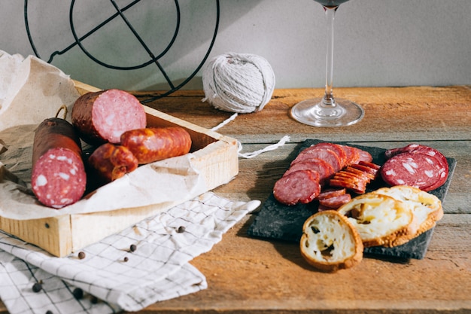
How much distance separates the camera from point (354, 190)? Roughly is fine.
About 959 millimeters
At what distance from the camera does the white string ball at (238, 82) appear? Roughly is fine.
About 1182 millimeters
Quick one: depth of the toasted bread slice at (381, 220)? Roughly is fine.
About 884 millimeters
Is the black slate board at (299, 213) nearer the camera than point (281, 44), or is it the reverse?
The black slate board at (299, 213)
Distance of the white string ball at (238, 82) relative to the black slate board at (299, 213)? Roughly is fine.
About 292 millimeters
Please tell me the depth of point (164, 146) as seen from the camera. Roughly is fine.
About 946 millimeters
